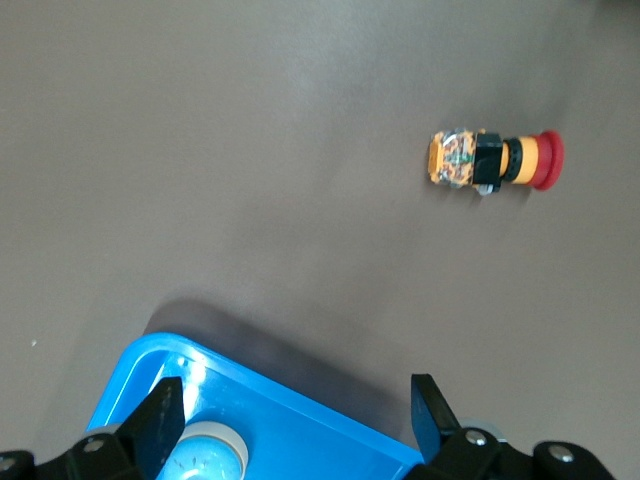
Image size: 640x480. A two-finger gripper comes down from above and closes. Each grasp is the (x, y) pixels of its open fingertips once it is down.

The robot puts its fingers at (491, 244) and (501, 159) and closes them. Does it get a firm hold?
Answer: No

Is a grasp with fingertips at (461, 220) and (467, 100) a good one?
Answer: Yes

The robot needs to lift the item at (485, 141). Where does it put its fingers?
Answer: [[479, 206], [487, 117]]

